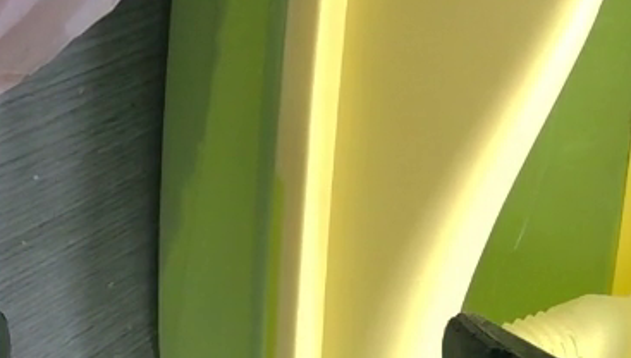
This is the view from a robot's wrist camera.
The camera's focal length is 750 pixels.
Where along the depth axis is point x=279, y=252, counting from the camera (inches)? 7.8
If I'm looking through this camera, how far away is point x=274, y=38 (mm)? 200
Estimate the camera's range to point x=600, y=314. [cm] 38.1
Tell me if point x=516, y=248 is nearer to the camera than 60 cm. Yes.
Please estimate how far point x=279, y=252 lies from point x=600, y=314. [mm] 242
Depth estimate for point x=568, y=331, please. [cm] 35.4
